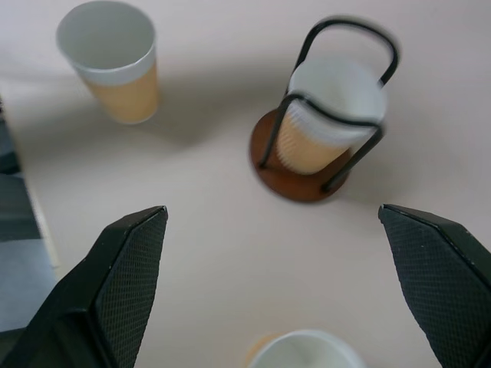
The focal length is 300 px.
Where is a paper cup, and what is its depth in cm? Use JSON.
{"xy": [305, 348], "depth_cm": 25.0}
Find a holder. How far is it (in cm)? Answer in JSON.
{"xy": [316, 187], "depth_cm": 30.4}
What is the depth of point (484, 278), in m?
0.061
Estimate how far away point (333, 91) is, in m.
0.227
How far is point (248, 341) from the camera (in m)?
0.249
